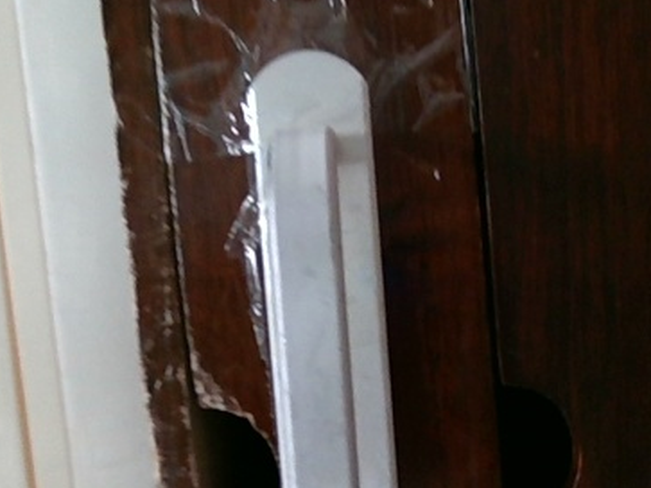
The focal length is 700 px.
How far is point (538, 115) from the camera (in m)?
0.187
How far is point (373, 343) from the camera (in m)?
0.174
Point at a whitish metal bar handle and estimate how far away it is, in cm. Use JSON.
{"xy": [307, 97], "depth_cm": 17.1}
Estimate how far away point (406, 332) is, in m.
0.186
